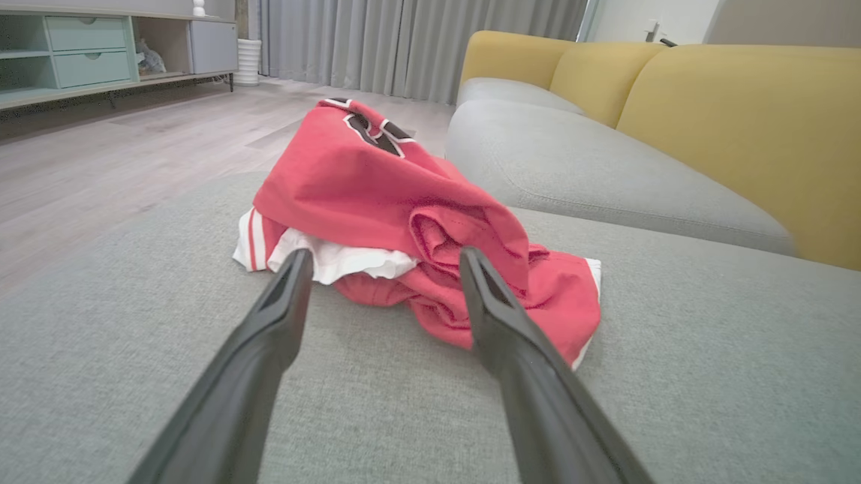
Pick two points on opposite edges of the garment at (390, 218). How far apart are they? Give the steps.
True span ≈ 24.0 cm
Edge pixels: (269, 174), (600, 294)
Apparent span = √((600 − 269)² + (294 − 174)²) = 352 px
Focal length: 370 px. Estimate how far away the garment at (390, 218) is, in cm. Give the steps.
Depth = focal length × true span / apparent span = 370 × 24.0 / 352 = 25.2 cm
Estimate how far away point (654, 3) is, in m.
1.928
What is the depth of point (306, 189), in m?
0.231
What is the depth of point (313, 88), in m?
3.311
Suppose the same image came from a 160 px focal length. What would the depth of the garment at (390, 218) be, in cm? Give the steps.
Depth = focal length × true span / apparent span = 160 × 24.0 / 352 = 10.9 cm
